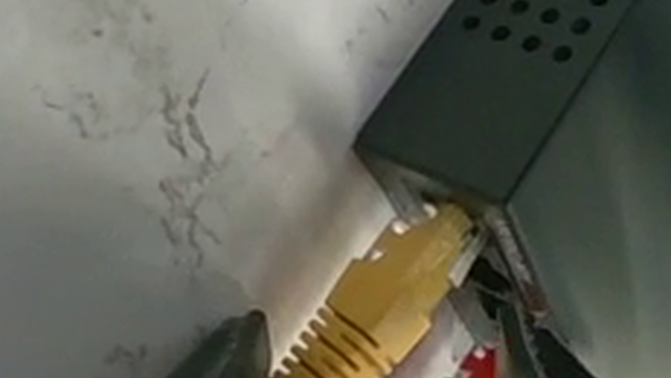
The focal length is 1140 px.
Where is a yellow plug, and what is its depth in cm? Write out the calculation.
Location: (387, 295)
Edge pixels: (323, 307), (390, 368)
Size in pixels = √((390 − 323)² + (368 − 307)²) = 91 px
True size ≈ 1.2 cm
Depth = focal length × true size / size in pixels = 1140 × 1.2 / 91 = 15.0 cm
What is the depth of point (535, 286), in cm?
16.1
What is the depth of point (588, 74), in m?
0.15
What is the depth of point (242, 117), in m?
0.14
